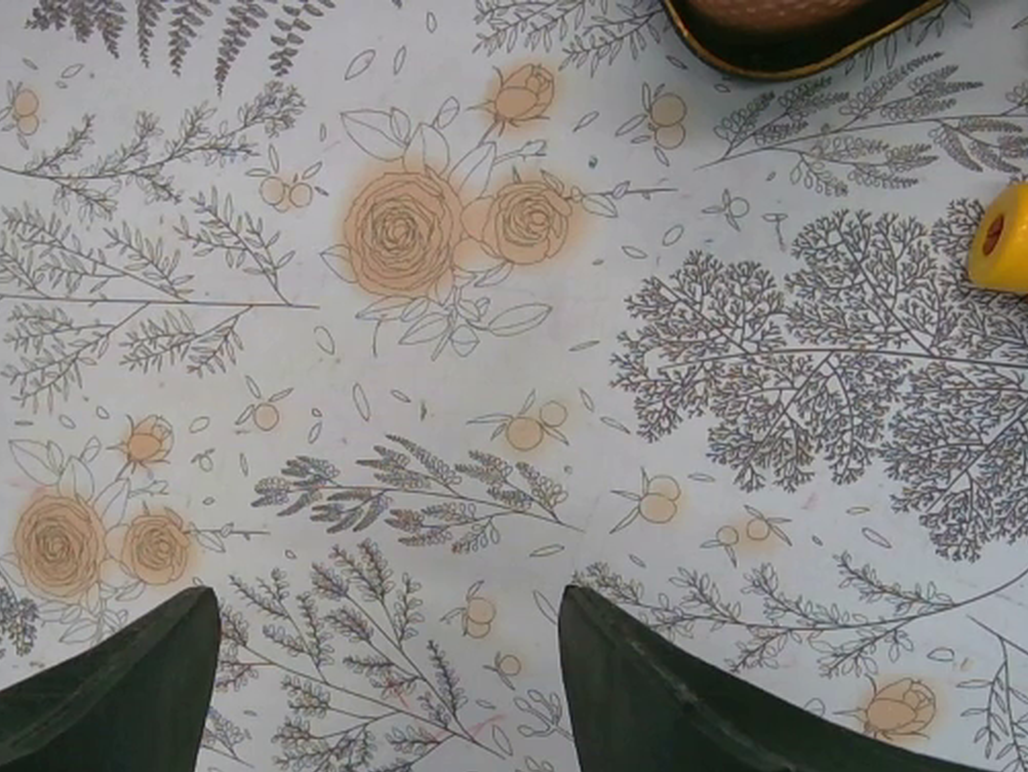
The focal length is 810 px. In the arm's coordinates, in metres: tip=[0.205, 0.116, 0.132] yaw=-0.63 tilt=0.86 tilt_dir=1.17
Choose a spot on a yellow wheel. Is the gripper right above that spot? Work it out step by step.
Yellow wheel: at (1012, 245)
Where the gripper would land: (484, 545)
Gap right in the image ≈ 0.139 m
Gap up in the image ≈ 0.083 m
Image right, in the arm's axes = (cos(yaw), sin(yaw)) = (cos(-0.63), sin(-0.63)) = (0.808, -0.589)
Image up, in the arm's axes = (-sin(yaw), cos(yaw)) = (0.589, 0.808)
Move = gap right * image right + gap up * image up = 0.139 * (0.808, -0.589) + 0.083 * (0.589, 0.808) = (0.161, -0.015) m
New position = tip + move = (0.205, 0.116) + (0.161, -0.015) = (0.366, 0.101) m
Distance to move = sqrt(0.161^2 + (-0.015)^2) = 0.162 m
Lined up (within 0.02 m)? 0.162 >= 0.02, so no
